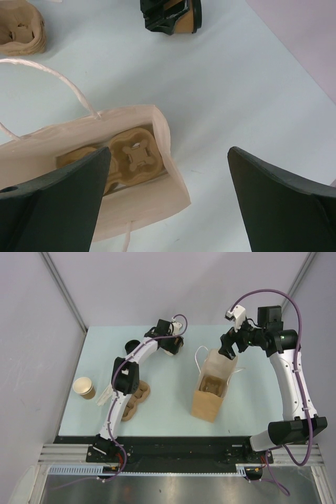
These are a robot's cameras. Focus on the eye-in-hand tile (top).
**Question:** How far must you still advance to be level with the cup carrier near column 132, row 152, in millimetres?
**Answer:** Roughly 137 mm ahead of the tips.

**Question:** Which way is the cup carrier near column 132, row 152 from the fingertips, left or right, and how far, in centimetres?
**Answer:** Roughly 7.3 cm to the left.

